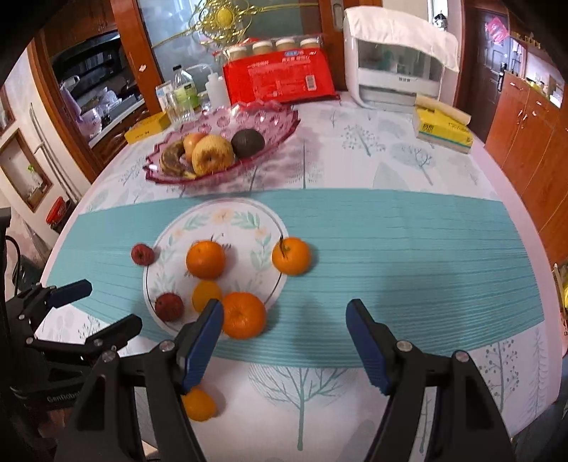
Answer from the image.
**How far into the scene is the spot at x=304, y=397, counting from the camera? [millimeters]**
158 millimeters

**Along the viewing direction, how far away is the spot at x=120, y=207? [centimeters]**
35.8 centimeters

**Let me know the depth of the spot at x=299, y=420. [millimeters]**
145 millimeters

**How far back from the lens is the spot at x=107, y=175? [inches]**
19.0 inches

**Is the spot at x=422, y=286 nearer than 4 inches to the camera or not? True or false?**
false

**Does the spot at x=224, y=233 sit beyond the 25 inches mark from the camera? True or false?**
false

